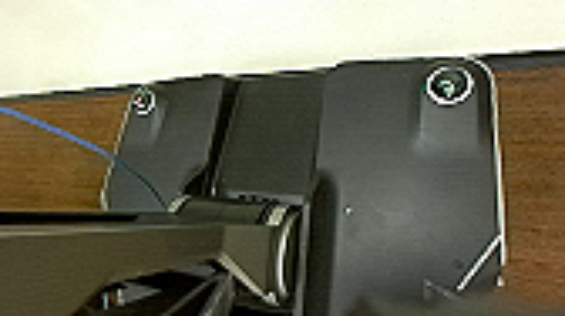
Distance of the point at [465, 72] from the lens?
15.9 in.
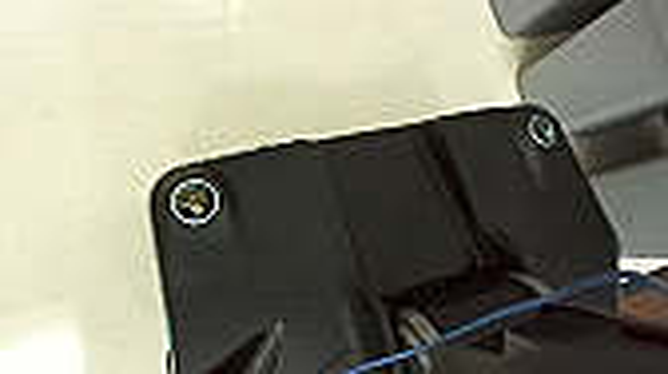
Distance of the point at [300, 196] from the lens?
18.1 in.
